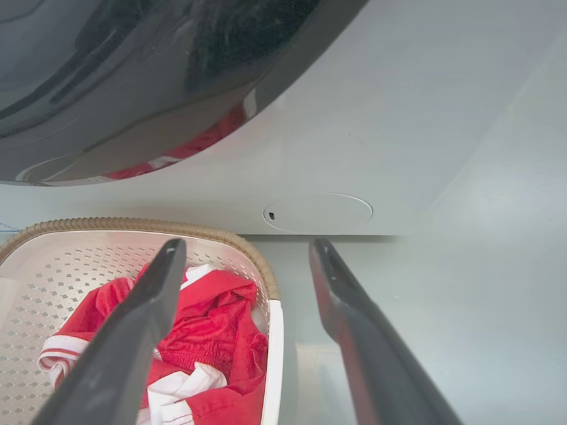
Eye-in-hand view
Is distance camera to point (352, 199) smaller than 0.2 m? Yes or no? No
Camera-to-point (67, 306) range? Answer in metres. 0.32 m
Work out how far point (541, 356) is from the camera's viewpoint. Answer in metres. 0.31 m
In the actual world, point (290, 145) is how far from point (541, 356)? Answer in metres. 0.32 m
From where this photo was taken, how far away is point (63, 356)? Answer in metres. 0.28 m
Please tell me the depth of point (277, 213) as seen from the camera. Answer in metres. 0.33 m
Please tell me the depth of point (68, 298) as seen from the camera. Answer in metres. 0.32 m
